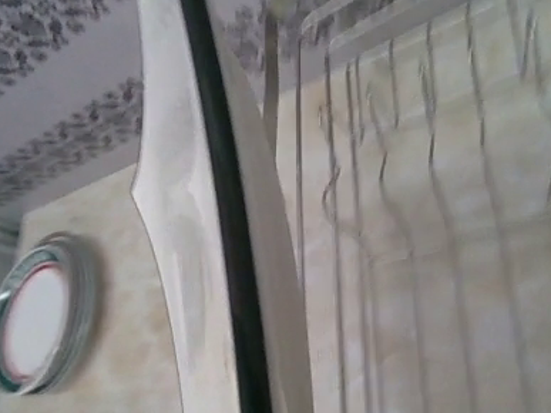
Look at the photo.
- Which sits in front relative to the camera, the point at (144, 251) or the point at (501, 108)?
- The point at (501, 108)
- Need depth of the point at (396, 128) from the camera. A rough figure will do.
- 46 centimeters
- Tell me the distance from the viewpoint to the point at (124, 70). A rough figure will do.
- 53 centimeters
- Compute the norm of the vector from the point at (144, 251) to the point at (501, 108). A rough figure will do.
- 39 centimeters
